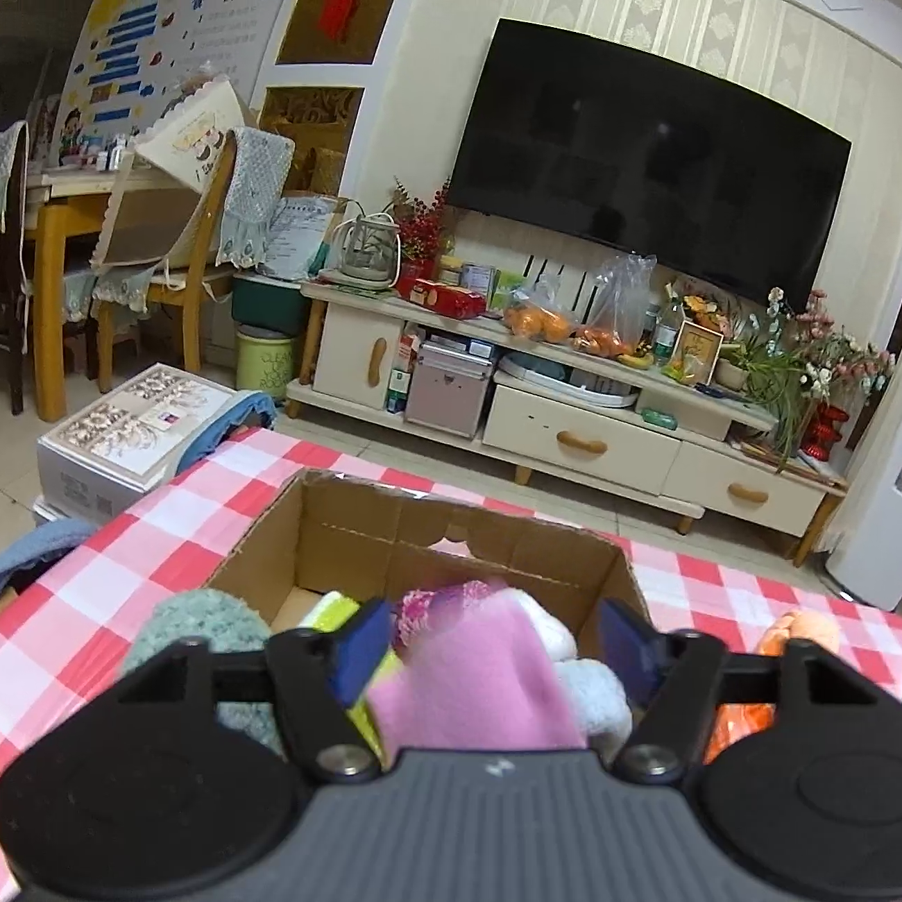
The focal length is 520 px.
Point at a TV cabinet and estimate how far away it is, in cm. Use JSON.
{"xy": [572, 431], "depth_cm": 138.8}
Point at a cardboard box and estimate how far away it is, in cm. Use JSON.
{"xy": [363, 528], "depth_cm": 31.8}
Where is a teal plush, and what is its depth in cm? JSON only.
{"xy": [204, 618], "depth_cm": 14.2}
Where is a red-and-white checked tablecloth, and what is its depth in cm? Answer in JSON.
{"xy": [155, 556], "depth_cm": 32.2}
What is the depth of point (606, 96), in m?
1.188
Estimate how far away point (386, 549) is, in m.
0.324
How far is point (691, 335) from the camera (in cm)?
138.5
